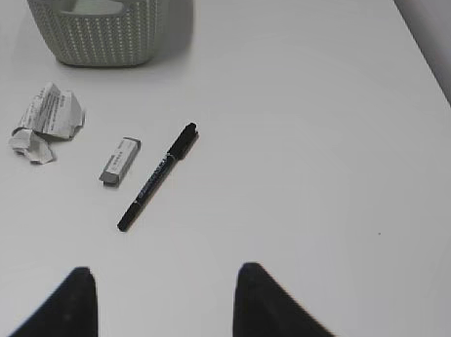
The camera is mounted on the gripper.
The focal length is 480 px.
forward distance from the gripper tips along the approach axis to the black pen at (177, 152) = 33 centimeters.
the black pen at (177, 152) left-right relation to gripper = Right.
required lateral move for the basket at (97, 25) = Left.
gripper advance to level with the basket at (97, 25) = 42 centimeters.
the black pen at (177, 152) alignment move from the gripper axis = Right: 2 centimeters and down: 7 centimeters.
